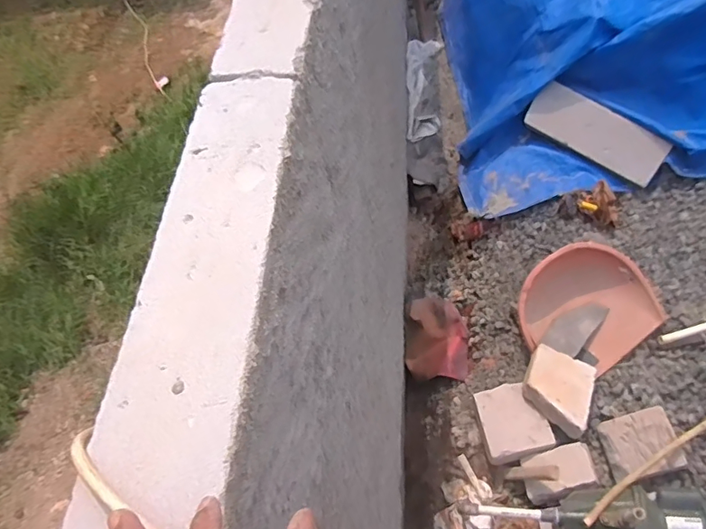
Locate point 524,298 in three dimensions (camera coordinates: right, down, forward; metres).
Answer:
(0.540, 0.107, 1.508)

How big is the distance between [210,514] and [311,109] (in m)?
0.441

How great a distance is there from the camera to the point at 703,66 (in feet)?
5.488

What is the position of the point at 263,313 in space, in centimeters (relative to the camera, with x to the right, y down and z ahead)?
(-6.8, 4.1, 41.7)

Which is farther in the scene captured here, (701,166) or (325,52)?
(701,166)

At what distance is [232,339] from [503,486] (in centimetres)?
118.4

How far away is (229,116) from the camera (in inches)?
21.30

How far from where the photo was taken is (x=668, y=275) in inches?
58.53

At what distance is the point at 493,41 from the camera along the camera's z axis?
212.8 centimetres

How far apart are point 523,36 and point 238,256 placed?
193.3 centimetres

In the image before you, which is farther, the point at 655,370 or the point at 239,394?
the point at 655,370

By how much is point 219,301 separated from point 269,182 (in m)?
0.126

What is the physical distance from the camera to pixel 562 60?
1.810 metres

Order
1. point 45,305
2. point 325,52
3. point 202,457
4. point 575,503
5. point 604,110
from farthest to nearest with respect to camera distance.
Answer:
point 45,305, point 604,110, point 575,503, point 325,52, point 202,457

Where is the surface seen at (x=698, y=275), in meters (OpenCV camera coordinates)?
(1.086, 0.033, 1.433)

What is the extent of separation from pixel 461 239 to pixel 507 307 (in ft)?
1.092

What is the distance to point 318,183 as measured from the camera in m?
0.611

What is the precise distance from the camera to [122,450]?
358mm

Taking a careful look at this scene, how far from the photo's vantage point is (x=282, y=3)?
2.101 ft

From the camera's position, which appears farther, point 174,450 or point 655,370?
point 655,370

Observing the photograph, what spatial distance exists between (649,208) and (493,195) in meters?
0.575

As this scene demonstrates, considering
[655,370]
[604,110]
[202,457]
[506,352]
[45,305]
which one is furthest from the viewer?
[45,305]

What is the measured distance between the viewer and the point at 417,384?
64.81 inches
